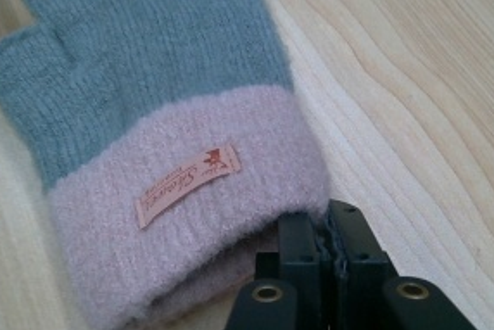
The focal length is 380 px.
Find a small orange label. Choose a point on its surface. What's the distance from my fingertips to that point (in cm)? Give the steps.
Where the fingertips would meet: at (313, 234), depth ≈ 11.2 cm
Small orange label: at (187, 184), depth ≈ 9.7 cm
Forward = object depth − fingertip depth = 9.7 − 11.2 = -1.5 cm
Right of the fingertips ≈ -3.4 cm
Down from the fingertips ≈ -1.4 cm
Distance = √(forward² + right² + down²) = √((-1.5)² + (-3.4)² + (-1.4)²) = 4.0 cm
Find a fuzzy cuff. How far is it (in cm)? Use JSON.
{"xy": [178, 223], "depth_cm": 9.5}
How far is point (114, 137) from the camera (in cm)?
12.2
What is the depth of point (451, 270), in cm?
14.9
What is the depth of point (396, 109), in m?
0.171
